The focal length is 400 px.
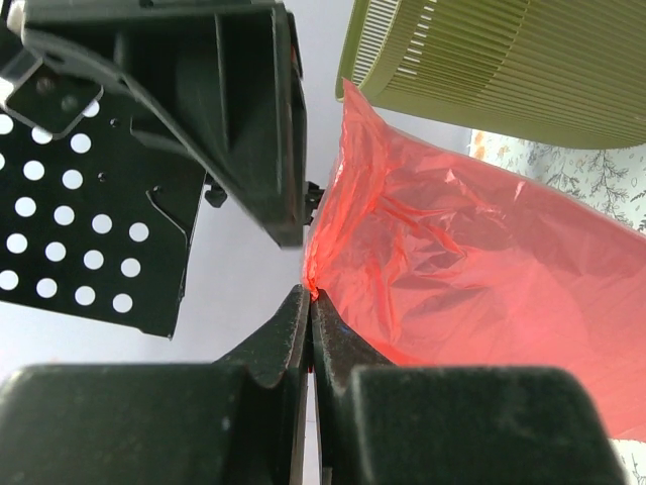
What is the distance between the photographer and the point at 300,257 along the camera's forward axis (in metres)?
0.676

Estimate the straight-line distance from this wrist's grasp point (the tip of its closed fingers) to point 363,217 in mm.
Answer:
37

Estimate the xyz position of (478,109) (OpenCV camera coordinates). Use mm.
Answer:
(159, -132, 382)

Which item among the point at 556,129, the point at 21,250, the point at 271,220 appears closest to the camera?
the point at 271,220

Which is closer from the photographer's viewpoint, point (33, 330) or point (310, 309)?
point (310, 309)

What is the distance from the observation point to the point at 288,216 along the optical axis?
5.80 inches

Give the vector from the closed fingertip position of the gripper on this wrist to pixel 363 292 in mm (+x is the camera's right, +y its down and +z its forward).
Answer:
(21, 0, 8)

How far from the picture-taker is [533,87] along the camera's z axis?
0.346 meters

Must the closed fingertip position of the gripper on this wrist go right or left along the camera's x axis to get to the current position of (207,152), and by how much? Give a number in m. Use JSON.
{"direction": "left", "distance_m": 0.039}

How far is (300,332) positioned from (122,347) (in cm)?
60.7

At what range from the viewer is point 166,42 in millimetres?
152

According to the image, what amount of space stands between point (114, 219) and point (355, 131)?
40.4 centimetres

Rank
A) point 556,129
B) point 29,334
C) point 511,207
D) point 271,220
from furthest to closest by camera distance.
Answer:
point 29,334 → point 556,129 → point 511,207 → point 271,220

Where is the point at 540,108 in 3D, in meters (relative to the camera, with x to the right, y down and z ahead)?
(0.213, -0.130, 0.370)

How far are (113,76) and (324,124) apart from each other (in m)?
0.606

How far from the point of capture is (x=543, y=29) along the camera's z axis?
1.021 feet

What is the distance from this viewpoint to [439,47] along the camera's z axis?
0.314 metres

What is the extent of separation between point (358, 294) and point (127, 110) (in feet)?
1.395

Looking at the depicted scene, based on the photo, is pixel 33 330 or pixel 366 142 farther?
pixel 33 330

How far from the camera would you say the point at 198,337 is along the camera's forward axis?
0.634m

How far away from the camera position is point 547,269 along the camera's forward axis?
189 millimetres

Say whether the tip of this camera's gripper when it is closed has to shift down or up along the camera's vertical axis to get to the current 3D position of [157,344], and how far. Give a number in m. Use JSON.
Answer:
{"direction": "down", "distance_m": 0.136}

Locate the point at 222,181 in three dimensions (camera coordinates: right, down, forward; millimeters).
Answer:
(-35, -24, 149)

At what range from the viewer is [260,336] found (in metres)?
0.094

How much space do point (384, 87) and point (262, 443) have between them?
34.9cm

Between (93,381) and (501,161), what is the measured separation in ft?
2.290

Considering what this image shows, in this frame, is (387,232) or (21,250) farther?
(21,250)
